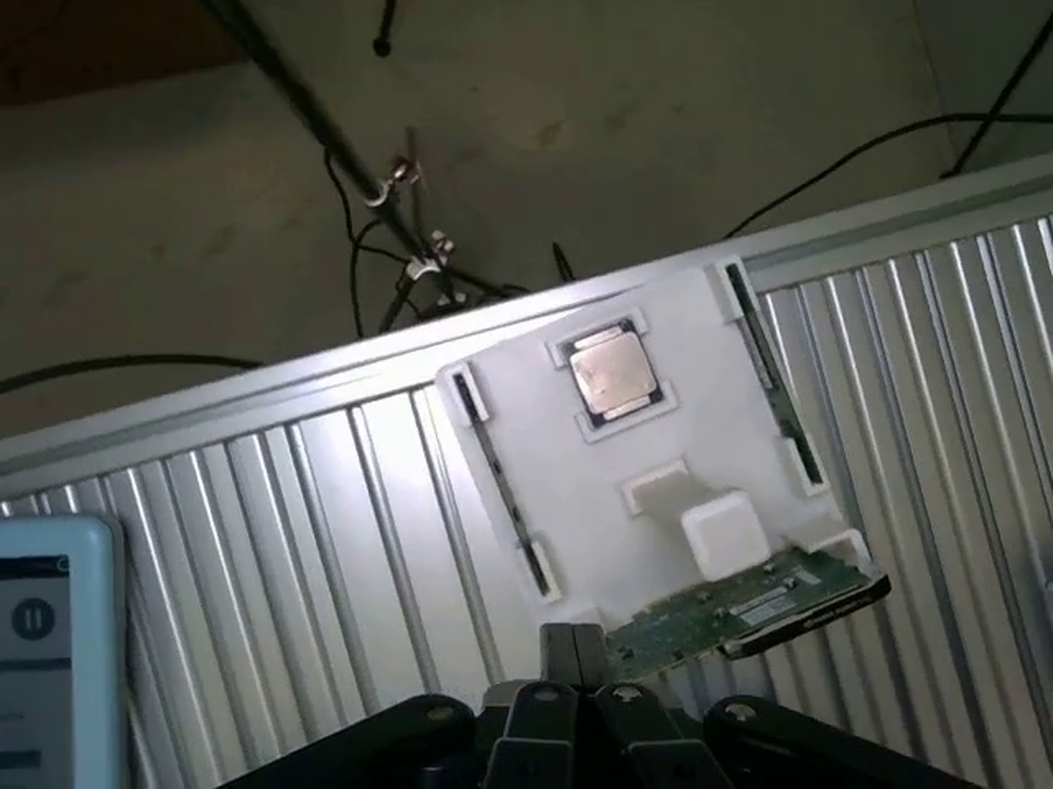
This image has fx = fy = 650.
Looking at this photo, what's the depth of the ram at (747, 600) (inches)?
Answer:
13.3 in
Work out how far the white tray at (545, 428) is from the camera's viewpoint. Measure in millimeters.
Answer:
387 mm
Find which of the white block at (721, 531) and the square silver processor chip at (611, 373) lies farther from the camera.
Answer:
The square silver processor chip
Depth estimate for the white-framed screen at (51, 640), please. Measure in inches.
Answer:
14.2 in
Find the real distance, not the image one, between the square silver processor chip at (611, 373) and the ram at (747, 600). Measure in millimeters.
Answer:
143 mm
